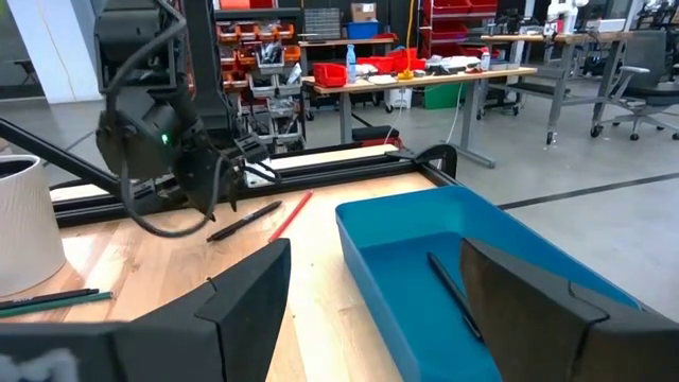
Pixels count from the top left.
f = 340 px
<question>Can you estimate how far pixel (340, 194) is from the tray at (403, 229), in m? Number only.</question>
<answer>0.17</answer>
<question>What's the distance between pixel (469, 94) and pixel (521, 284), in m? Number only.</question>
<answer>3.31</answer>
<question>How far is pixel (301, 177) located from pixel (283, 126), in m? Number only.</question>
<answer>1.71</answer>
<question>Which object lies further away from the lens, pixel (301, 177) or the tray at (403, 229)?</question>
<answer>pixel (301, 177)</answer>
